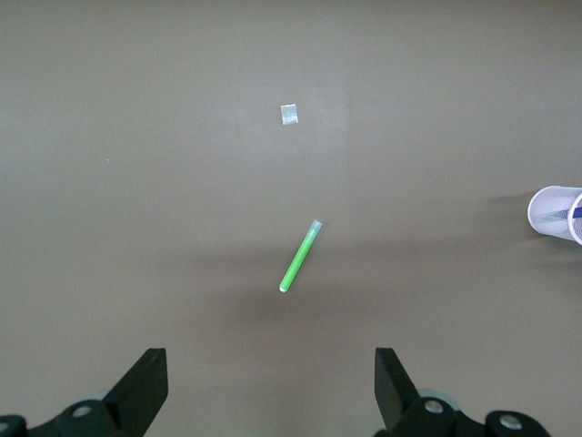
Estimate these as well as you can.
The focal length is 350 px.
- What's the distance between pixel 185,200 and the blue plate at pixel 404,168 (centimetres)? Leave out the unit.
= not in view
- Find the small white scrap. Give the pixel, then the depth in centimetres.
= 289,114, 55.6 centimetres
